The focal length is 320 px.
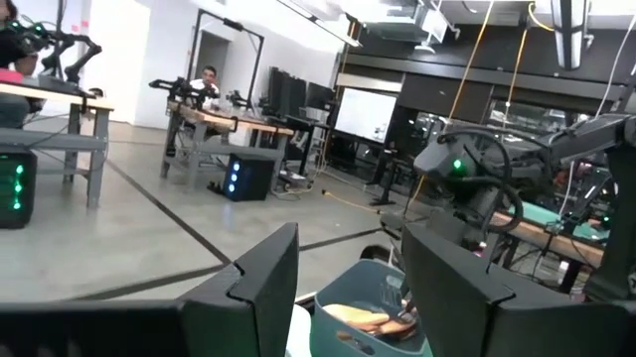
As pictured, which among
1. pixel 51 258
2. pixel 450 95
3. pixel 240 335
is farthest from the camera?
pixel 450 95

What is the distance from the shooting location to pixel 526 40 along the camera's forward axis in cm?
438.3

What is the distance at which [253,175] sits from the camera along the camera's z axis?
11.542 feet

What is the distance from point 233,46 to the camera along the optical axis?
450.9 cm

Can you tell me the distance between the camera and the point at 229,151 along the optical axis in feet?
11.391

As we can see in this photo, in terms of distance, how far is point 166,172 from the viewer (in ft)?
12.336

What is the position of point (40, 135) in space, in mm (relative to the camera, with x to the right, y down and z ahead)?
(-1869, -309, 2118)

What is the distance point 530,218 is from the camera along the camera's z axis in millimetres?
1960

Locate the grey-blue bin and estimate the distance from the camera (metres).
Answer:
(363, 312), 0.432 metres

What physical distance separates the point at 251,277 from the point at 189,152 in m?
3.601

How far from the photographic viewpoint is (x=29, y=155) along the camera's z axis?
79.00 inches

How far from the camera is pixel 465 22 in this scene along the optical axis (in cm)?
474.7

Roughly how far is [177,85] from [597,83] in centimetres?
505.6

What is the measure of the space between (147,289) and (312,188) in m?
3.192

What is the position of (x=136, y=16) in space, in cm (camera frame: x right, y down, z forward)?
(-263.1, -236.2, 454.1)

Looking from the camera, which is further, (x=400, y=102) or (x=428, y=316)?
(x=400, y=102)

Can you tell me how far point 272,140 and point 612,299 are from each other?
370.0cm
